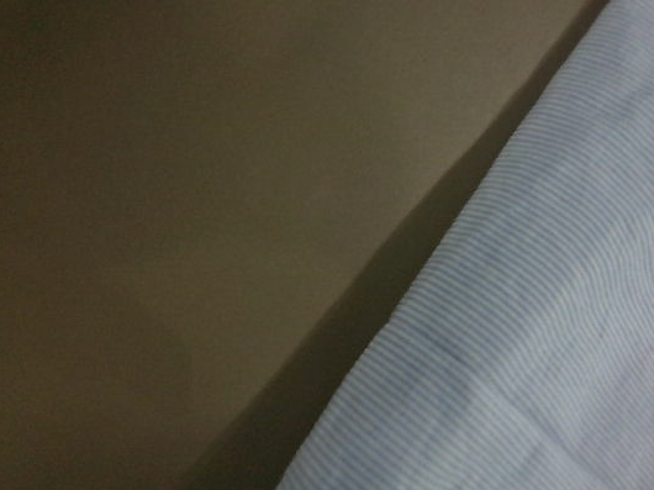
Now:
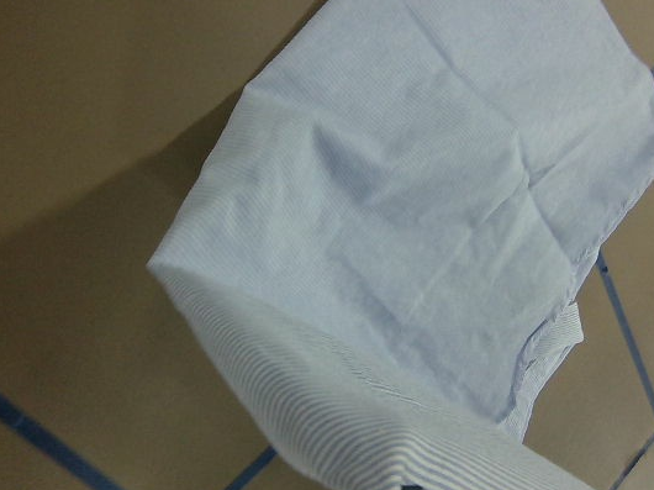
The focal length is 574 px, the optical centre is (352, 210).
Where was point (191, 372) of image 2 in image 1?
out of view
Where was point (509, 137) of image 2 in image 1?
out of view
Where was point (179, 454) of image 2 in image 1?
out of view
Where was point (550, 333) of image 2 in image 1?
out of view
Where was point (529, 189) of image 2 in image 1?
out of view
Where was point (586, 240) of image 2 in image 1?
out of view
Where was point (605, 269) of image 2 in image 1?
out of view
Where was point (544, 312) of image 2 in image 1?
out of view
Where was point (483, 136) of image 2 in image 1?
out of view
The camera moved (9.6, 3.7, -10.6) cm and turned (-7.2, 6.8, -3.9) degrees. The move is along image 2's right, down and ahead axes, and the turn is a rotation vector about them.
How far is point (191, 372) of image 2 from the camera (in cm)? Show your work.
Same point in image 1: out of view, so can't triangulate
Estimated depth ≈ 34.6 cm
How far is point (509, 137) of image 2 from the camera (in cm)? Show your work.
Same point in image 1: out of view, so can't triangulate
Estimated depth ≈ 43.1 cm
